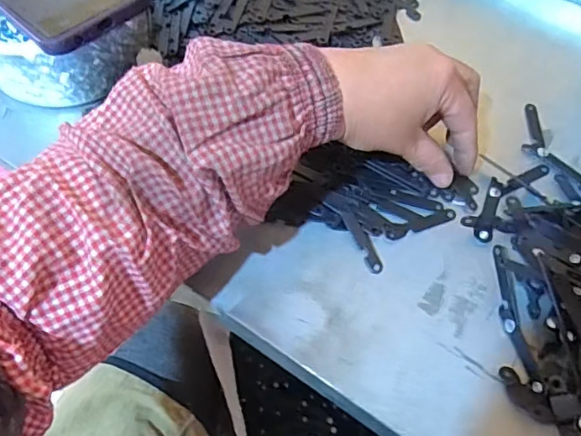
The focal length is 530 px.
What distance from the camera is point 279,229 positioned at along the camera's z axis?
35.9 cm

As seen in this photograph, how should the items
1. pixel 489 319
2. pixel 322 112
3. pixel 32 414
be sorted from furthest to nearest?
pixel 489 319
pixel 322 112
pixel 32 414

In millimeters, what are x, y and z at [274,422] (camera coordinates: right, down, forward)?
(-20, 257, 657)

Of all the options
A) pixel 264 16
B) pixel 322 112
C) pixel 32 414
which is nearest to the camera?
pixel 32 414

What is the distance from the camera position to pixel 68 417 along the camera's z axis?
0.46m

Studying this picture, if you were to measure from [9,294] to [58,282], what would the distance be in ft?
0.07

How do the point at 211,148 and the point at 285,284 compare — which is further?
the point at 285,284

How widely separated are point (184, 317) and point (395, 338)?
0.871ft

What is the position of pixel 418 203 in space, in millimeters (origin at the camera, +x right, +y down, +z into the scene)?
(89, -10, 366)

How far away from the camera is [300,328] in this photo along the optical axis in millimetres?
323

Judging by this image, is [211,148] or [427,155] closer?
[211,148]

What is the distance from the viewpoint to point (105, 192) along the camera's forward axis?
0.26 m

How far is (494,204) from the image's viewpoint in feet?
1.19

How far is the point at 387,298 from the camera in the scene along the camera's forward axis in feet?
1.08

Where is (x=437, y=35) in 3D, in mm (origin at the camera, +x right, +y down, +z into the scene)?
(125, -154, 449)

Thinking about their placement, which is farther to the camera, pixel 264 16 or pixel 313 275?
pixel 264 16

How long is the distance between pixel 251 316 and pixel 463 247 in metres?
0.15

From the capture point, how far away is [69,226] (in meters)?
0.25

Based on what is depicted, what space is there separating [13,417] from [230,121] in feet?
0.55

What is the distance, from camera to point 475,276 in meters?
0.34

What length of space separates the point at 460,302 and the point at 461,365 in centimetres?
3.9

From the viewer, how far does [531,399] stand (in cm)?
29.7

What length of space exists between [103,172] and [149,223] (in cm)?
3.3
